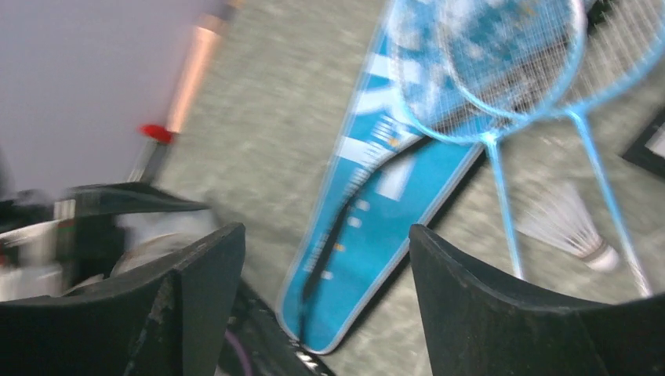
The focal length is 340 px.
Find: distance between gripper tips and the white feathered shuttlecock at x=557, y=222.
Answer: 27.3 cm.
